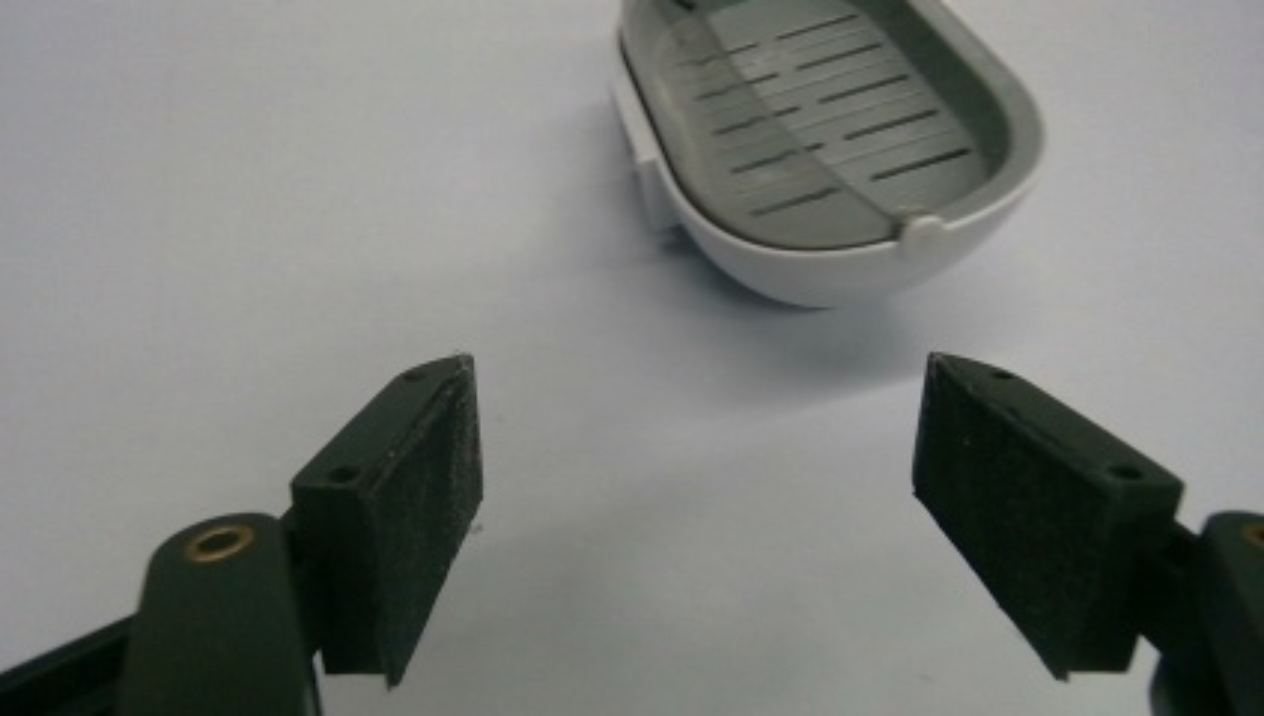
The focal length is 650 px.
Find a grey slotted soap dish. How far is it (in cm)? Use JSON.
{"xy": [830, 123], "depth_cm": 17.6}
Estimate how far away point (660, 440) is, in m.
0.15
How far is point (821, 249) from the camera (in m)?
0.13
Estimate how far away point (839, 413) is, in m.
0.16
